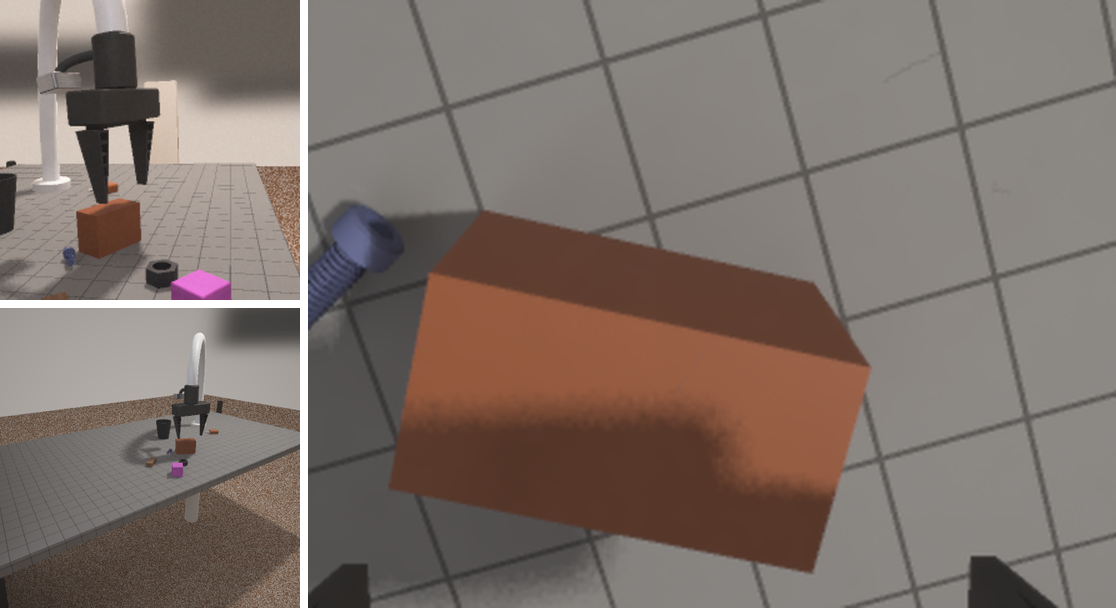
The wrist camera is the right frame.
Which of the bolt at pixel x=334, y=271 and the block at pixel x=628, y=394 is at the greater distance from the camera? The bolt.
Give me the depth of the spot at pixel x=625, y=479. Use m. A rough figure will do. 0.17m.
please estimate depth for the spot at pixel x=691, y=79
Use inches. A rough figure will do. 8in.
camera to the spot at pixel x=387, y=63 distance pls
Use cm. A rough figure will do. 20cm.
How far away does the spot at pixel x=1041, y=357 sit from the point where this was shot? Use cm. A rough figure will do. 23cm.
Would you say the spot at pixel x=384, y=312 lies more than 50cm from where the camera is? No.
